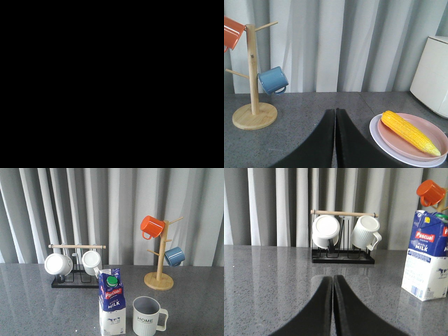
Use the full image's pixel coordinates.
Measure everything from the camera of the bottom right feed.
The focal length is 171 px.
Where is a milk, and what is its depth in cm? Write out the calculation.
Position in the image: (427, 259)
Edges: (422, 301), (436, 212)
Span in the image = sqrt((436 - 422)**2 + (301 - 212)**2) = 90 px
Actual span ~ 19.9 cm
Distance from the camera = focal length * actual span / span in the image = 171 * 19.9 / 90 = 37.8 cm
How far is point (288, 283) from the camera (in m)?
0.43
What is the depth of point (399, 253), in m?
0.77
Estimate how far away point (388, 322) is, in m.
0.31
